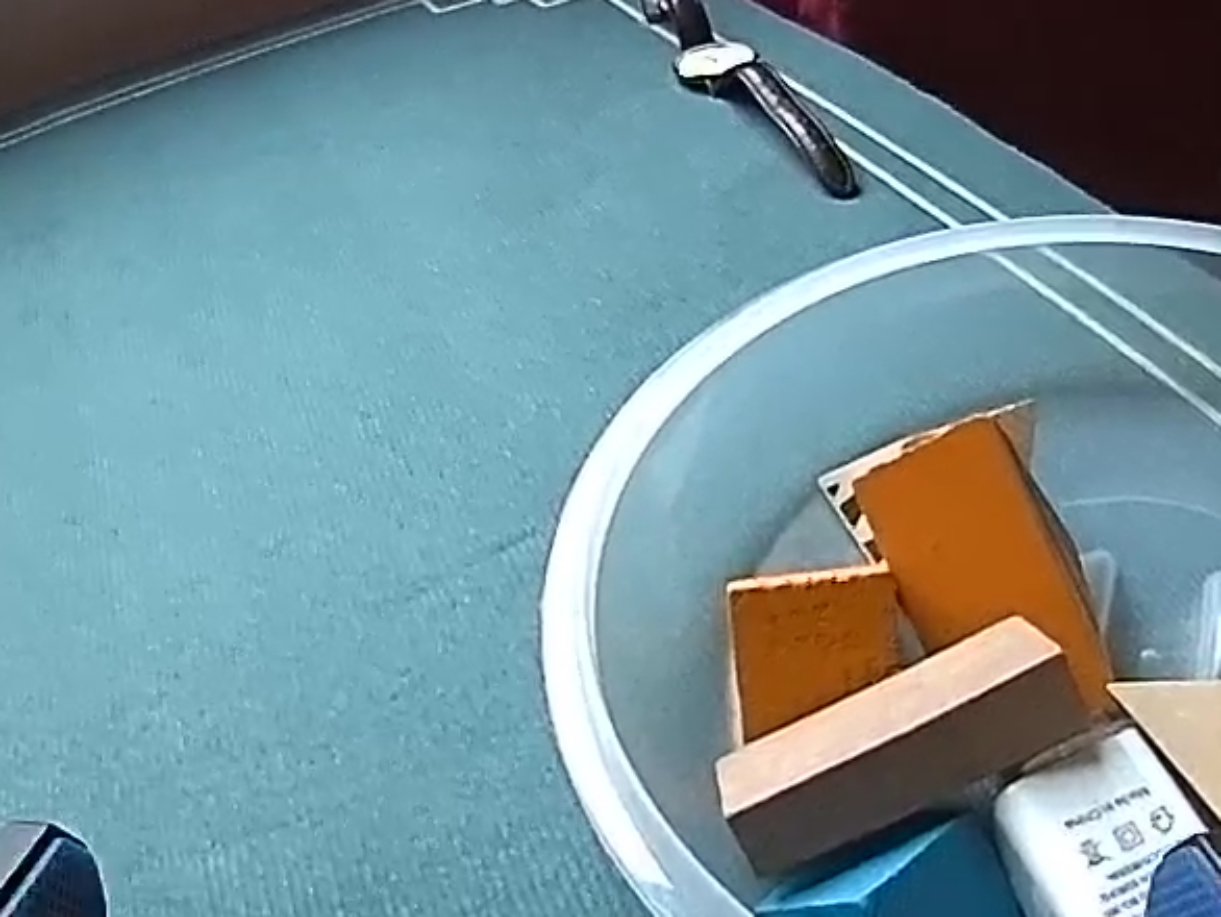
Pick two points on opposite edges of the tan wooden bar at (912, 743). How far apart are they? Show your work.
True size ≈ 6.0 cm
Edge pixels: (732, 831), (1070, 668)
Size in the image = √((1070 - 732)² + (831 - 668)²) = 375 px
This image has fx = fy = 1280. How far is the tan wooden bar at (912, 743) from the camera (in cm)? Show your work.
Distance from the camera = focal length × true size / size in the image = 1280 × 6.0 / 375 = 20.5 cm
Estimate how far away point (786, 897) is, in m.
0.200
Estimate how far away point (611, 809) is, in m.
0.192
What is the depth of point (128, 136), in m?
0.518
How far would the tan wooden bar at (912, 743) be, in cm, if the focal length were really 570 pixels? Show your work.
Distance from the camera = focal length × true size / size in the image = 570 × 6.0 / 375 = 9.1 cm
